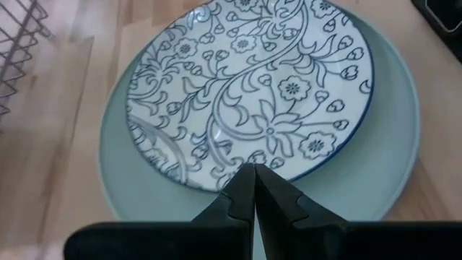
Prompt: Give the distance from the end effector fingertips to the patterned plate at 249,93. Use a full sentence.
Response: The patterned plate at 249,93 sits 11.1 centimeters from the gripper's fingertips.

